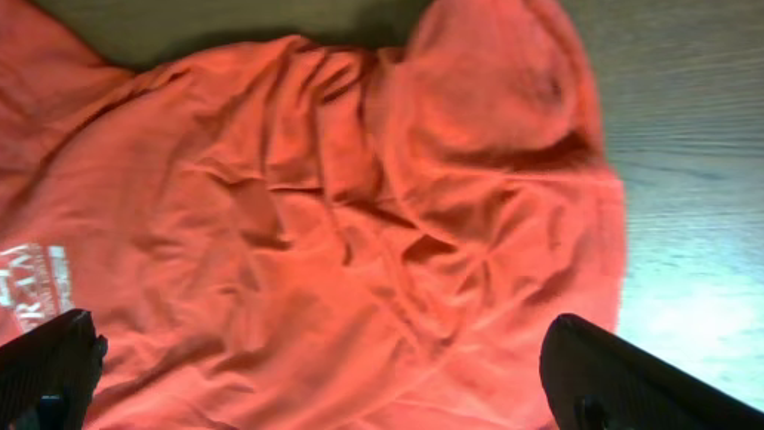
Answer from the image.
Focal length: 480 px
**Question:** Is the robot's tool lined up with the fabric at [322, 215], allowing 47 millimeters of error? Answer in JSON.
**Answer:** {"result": false}

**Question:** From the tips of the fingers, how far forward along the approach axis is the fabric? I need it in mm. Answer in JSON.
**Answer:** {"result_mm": 204}

